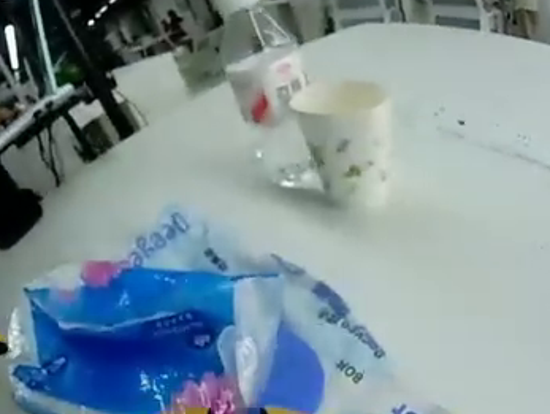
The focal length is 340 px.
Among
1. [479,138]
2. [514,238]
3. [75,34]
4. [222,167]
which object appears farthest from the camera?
[75,34]

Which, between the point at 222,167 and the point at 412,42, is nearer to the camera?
the point at 222,167

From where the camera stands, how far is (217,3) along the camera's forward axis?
0.218 meters

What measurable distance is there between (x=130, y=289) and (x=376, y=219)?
0.172m

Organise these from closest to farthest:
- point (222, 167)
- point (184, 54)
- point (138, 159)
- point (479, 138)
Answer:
point (479, 138)
point (222, 167)
point (138, 159)
point (184, 54)

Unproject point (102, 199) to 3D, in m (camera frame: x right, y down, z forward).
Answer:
(-0.226, -0.016, 0.405)

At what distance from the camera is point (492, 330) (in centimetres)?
14.6

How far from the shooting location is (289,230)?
252 millimetres

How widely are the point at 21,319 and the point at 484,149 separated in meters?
0.382

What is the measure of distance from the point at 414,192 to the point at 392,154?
0.061 m

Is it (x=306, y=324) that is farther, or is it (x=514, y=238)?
(x=514, y=238)

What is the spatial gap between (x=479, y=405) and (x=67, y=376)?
0.664 feet

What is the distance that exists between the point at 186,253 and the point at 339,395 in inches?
4.99

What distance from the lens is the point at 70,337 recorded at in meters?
0.133

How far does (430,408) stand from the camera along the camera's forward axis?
11.5cm

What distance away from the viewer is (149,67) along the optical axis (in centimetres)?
179.4

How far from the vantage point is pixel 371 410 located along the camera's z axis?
12.1 centimetres

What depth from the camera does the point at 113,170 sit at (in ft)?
1.558

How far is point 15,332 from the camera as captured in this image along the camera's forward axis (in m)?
0.133

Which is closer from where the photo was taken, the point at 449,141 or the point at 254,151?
the point at 449,141

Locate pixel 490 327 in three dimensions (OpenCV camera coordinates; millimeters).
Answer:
(120, 59, 148)

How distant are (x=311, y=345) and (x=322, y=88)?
19.0 centimetres

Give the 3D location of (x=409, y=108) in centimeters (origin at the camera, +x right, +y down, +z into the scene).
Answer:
(16.1, -12.0, 36.7)
